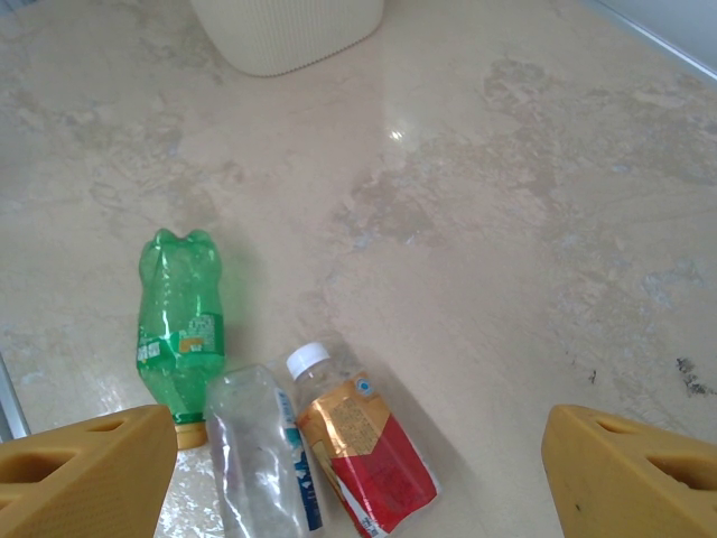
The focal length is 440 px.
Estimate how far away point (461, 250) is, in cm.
39.0
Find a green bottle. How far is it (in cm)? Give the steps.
Position in the image: (180, 335)
Opposite edges: (180, 238), (180, 448)
Size in the image = 448 - 238 = 210 px
Physical size ≈ 15.4 cm
Distance from the camera = focal length × physical size / size in the image = 440 × 15.4 / 210 = 32.3 cm
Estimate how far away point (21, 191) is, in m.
0.44
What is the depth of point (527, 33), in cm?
50.4
